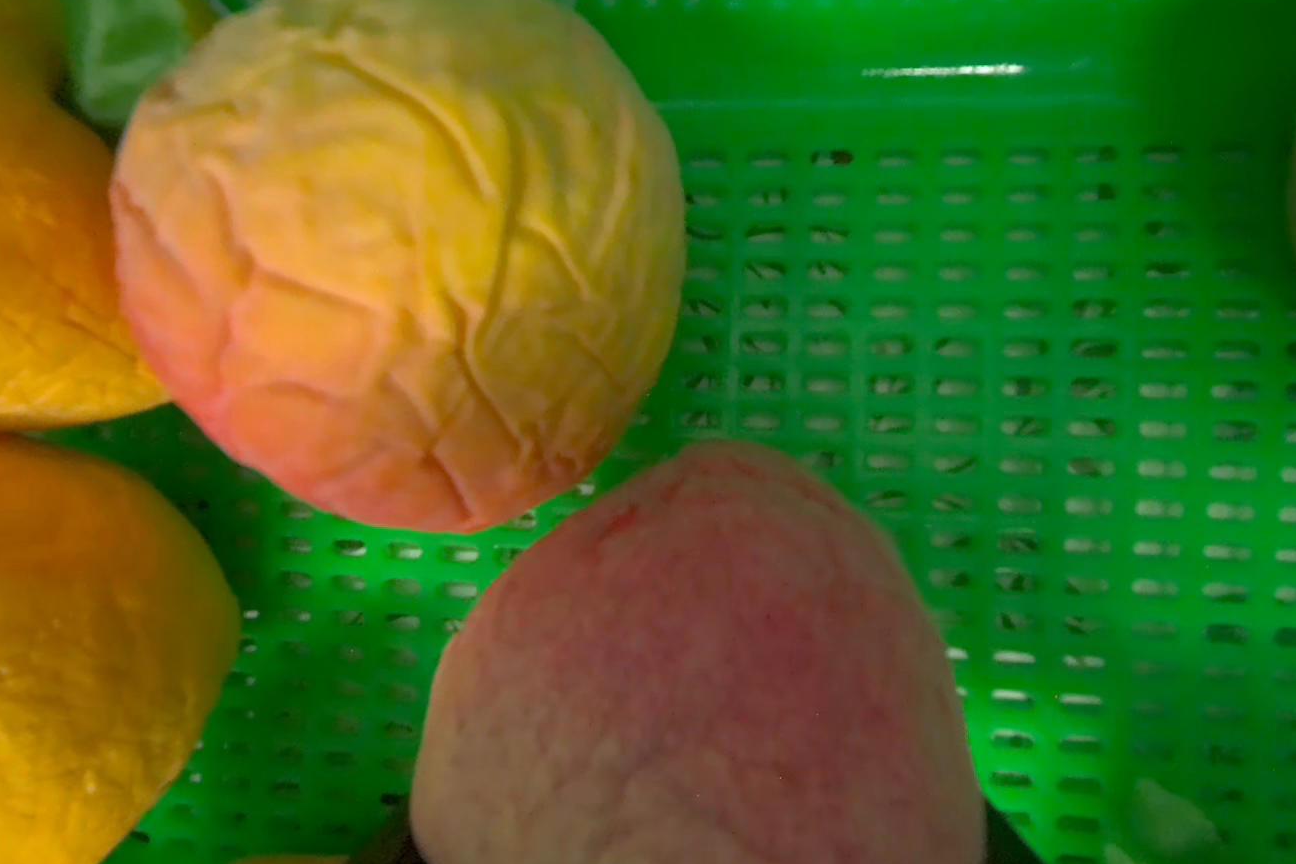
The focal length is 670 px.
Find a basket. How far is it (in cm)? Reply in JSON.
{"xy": [975, 57], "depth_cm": 11.8}
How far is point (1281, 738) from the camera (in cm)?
11.6
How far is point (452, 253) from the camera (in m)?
0.068
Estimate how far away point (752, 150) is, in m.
0.122
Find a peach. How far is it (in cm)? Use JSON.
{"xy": [702, 807], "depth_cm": 6.2}
